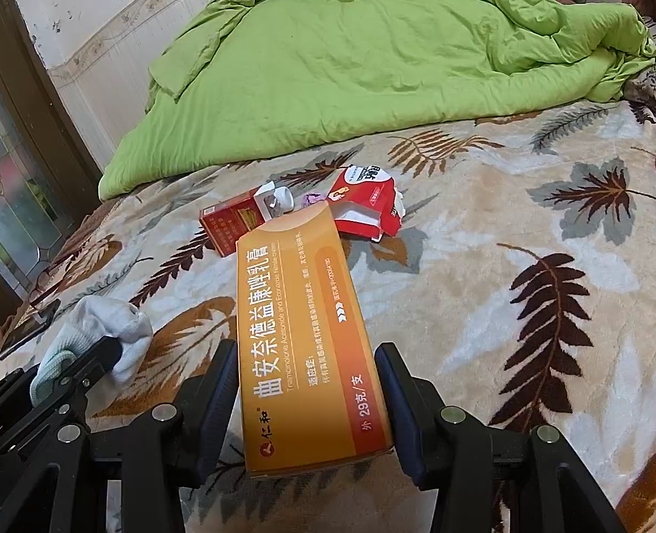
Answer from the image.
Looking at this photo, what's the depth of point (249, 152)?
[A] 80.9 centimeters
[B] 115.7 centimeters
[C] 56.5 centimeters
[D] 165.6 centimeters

C

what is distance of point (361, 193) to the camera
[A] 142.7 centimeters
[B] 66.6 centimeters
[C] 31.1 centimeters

C

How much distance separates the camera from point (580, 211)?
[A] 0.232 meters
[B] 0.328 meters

A

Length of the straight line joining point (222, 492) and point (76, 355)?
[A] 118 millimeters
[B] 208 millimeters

A

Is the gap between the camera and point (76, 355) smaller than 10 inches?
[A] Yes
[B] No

A

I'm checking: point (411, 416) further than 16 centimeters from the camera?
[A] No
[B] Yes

A

